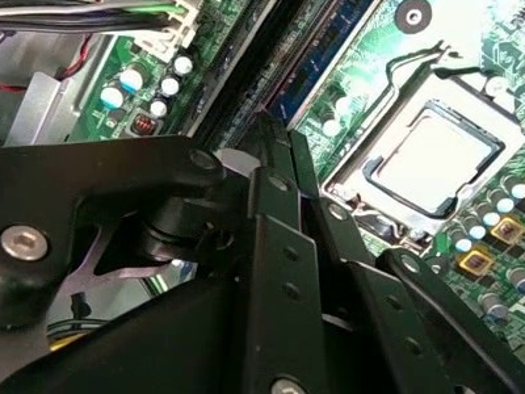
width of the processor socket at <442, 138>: 5.6 centimetres
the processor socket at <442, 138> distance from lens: 18.5 centimetres
